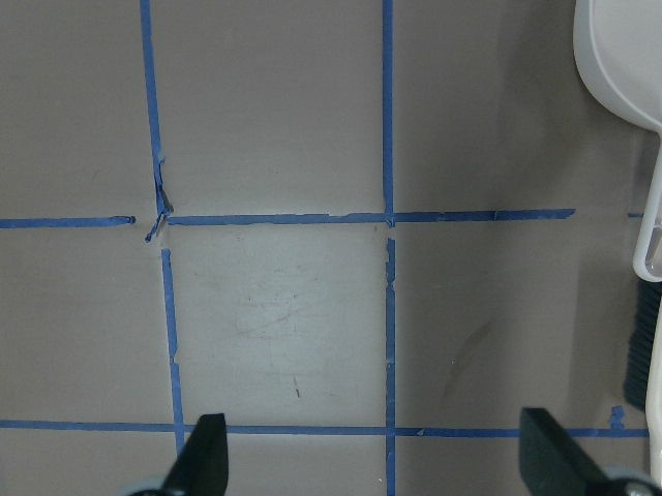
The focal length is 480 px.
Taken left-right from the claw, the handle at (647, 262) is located 255 mm right.
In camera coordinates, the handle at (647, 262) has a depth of 412 mm.
